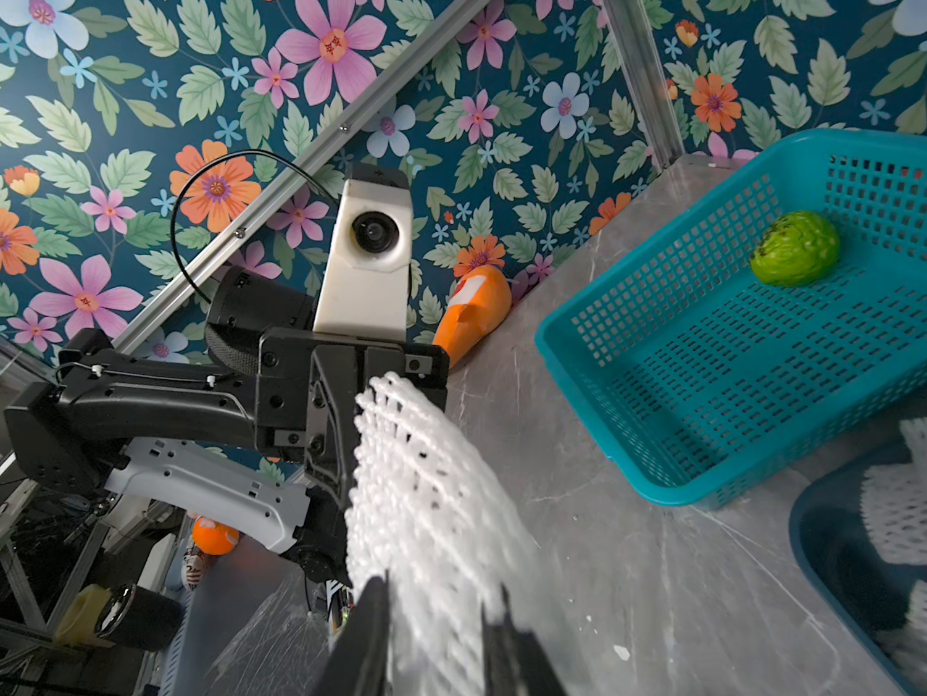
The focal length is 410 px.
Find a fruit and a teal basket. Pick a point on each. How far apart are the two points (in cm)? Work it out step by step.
Fruit: at (796, 253), depth ≈ 41.7 cm
Teal basket: at (714, 372), depth ≈ 45.5 cm
Offset in the image plane ≈ 12.6 cm
Depth offset = 45.5 − 41.7 = 3.8 cm
Distance = √(offset in the image plane² + depth offset²) = √(12.6² + 3.8²) = 13.2 cm
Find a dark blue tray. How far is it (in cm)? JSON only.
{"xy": [862, 585], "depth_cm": 29.0}
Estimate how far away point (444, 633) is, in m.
0.077
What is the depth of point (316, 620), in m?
0.590
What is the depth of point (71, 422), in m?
0.337
